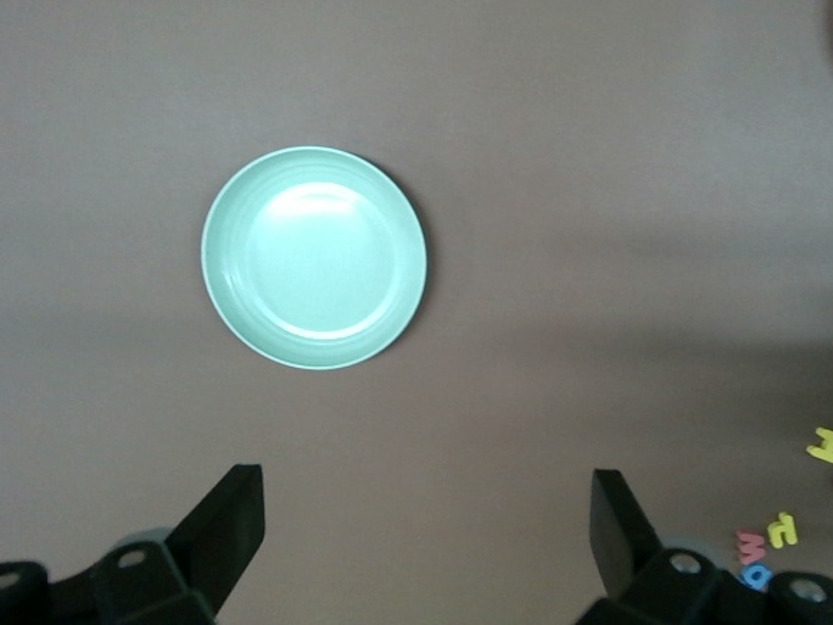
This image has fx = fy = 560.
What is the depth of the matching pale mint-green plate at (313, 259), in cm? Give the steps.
Physical size ≈ 19.8 cm
Edge pixels: (203, 257), (425, 257)
Size in the image = 425 − 203 = 222 px
Distance = focal length × physical size / size in the image = 560 × 19.8 / 222 = 49.9 cm
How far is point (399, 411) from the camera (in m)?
0.54
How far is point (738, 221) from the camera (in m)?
0.51
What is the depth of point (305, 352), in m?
0.52
